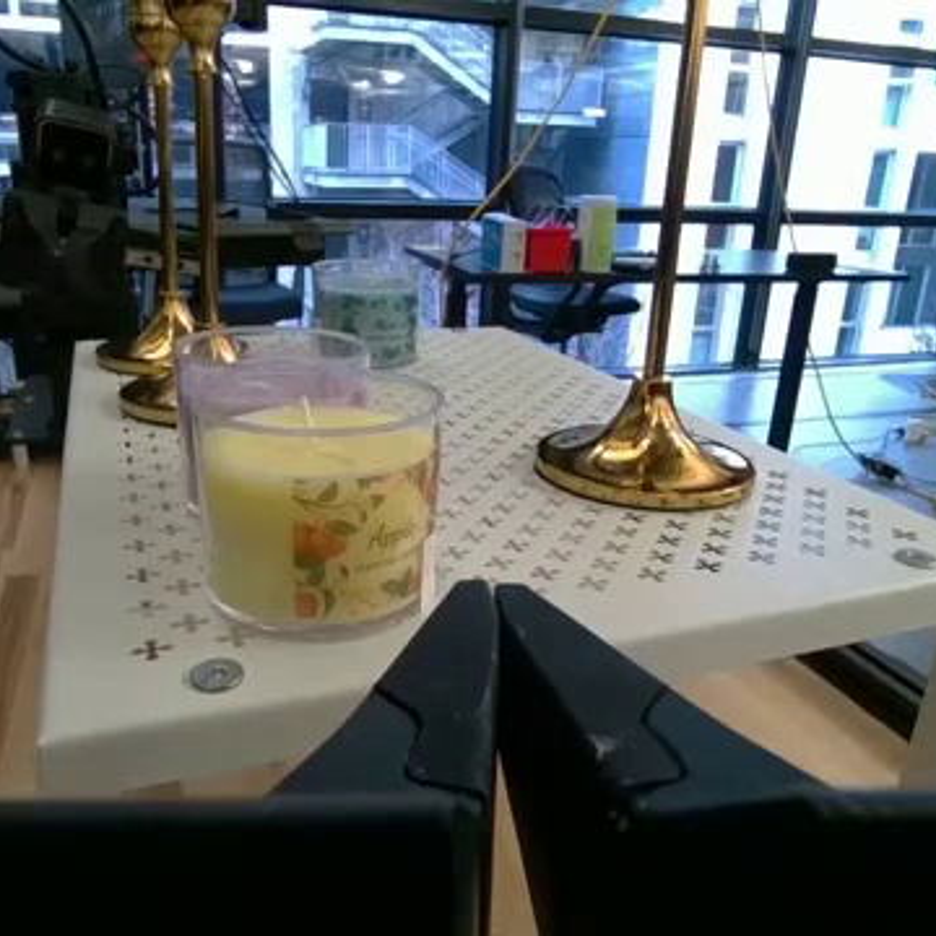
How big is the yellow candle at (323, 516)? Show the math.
Real size ≈ 4.5 cm
Opposite edges: (206, 516), (432, 516)
Size in the image = 432 - 206 = 226 px
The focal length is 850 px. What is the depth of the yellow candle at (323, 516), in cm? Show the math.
Depth = focal length × real size / size in the image = 850 × 4.5 / 226 = 16.9 cm
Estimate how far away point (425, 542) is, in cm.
17.4
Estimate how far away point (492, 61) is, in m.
3.784
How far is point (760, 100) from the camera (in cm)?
429.5
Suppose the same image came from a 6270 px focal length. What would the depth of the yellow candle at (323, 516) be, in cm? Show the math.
Depth = focal length × real size / size in the image = 6270 × 4.5 / 226 = 124.8 cm
